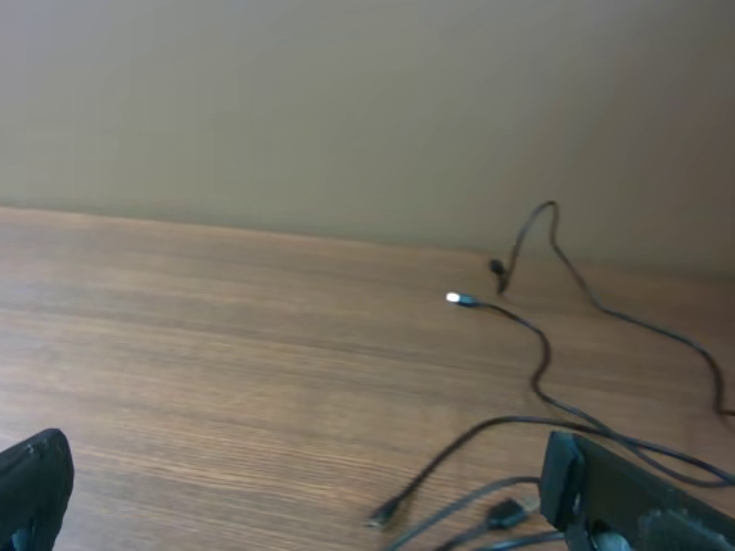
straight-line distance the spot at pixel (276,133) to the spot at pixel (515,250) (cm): 32.2
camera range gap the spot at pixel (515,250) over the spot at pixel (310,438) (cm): 30.3
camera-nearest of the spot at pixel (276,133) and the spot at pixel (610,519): spot at pixel (610,519)
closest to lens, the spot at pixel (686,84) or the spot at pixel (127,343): spot at pixel (127,343)
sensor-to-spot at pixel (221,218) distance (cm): 62.8
